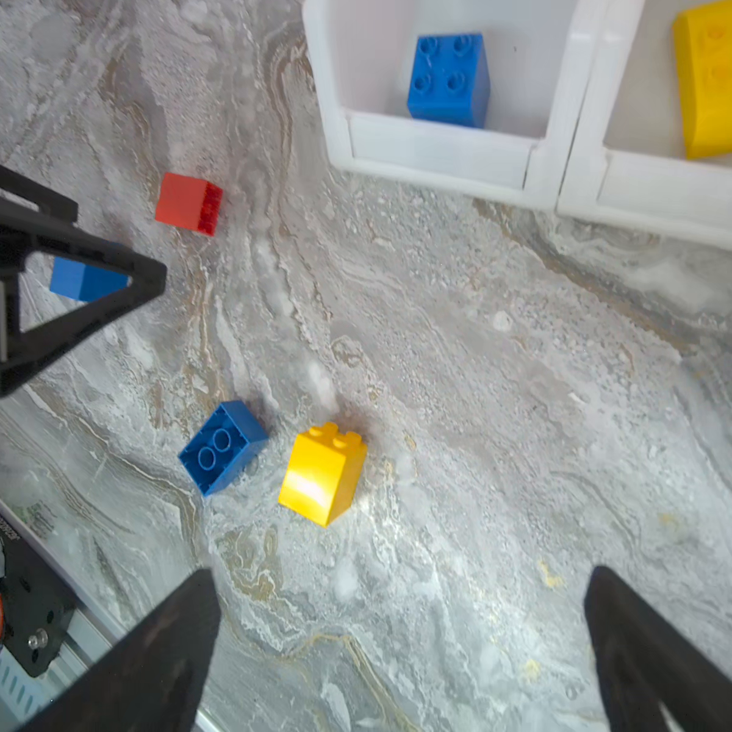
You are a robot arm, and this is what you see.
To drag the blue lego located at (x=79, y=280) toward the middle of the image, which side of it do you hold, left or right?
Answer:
right
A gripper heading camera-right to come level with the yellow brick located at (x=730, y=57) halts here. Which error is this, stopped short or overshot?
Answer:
stopped short
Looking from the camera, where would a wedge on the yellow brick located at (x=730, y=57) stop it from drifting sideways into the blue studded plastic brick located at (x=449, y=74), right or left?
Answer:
left
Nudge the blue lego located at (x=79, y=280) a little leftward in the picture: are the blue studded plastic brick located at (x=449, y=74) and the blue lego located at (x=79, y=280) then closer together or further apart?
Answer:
further apart
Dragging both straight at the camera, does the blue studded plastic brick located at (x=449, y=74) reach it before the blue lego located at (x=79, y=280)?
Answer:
yes
